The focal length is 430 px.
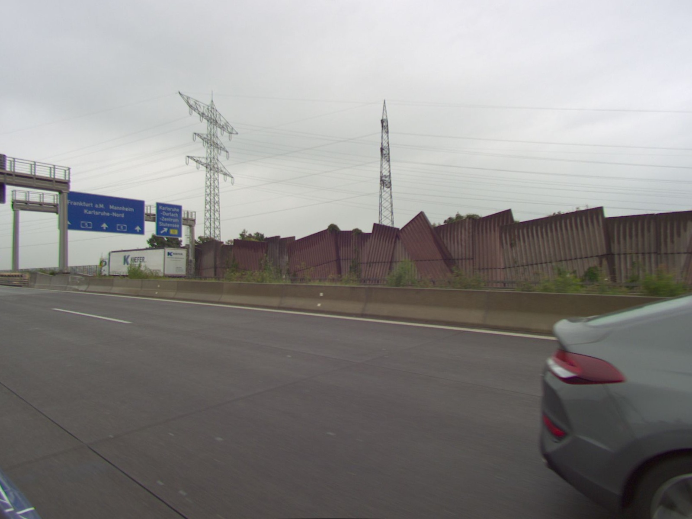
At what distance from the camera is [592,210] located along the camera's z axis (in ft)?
90.5

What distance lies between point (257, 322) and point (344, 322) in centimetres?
223

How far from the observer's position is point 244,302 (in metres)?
15.6

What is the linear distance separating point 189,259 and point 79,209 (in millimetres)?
13982

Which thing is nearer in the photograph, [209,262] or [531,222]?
[531,222]

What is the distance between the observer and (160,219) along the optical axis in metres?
52.9

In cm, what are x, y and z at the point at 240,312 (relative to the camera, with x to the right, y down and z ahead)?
(-329, 159, 1332)

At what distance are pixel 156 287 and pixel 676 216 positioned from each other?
28295mm

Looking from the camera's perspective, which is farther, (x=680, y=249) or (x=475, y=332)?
(x=680, y=249)

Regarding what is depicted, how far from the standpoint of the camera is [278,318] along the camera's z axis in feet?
38.0

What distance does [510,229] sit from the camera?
1209 inches

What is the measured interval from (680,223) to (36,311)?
31465 millimetres

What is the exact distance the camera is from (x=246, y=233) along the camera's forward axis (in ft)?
223

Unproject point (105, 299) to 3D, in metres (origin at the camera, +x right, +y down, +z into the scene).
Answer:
(-11.20, 1.80, 19.79)

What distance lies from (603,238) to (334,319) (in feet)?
74.2

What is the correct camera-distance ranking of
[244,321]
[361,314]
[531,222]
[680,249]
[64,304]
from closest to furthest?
1. [244,321]
2. [361,314]
3. [64,304]
4. [680,249]
5. [531,222]

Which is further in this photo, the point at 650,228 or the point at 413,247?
the point at 413,247

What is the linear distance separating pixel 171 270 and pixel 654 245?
128 feet

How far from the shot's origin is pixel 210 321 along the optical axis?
11.3 meters

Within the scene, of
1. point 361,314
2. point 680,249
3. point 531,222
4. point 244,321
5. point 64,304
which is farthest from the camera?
point 531,222

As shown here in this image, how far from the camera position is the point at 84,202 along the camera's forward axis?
4623cm

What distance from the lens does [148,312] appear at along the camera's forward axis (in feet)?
45.3

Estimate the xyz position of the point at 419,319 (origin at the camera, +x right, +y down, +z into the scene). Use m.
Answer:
(1.83, 1.48, 10.90)
